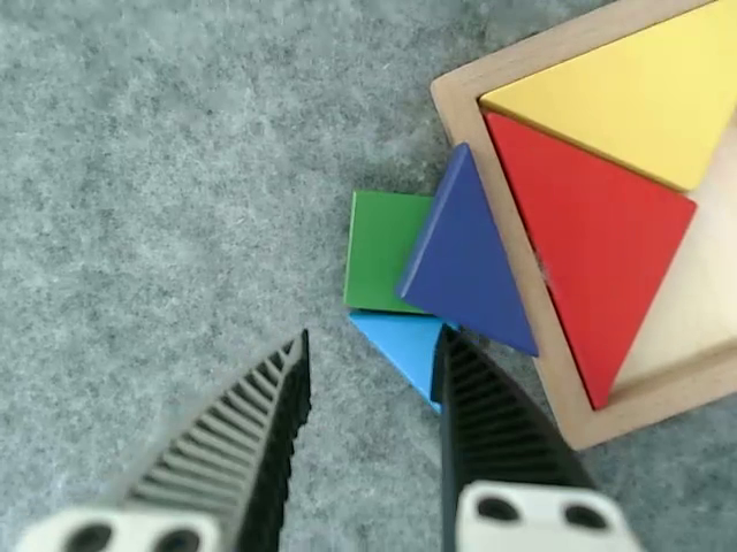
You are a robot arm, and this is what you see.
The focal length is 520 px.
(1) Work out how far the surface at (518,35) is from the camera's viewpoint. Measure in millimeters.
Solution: ~161 millimeters
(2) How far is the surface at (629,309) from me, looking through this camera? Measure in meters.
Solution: ~0.150 meters
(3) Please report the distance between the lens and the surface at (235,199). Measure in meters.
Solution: ~0.170 meters
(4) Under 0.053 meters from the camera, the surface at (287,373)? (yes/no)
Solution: No
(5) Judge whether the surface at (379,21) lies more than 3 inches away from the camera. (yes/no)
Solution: Yes
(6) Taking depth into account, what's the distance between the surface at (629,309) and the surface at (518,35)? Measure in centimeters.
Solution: ~8.9 centimeters
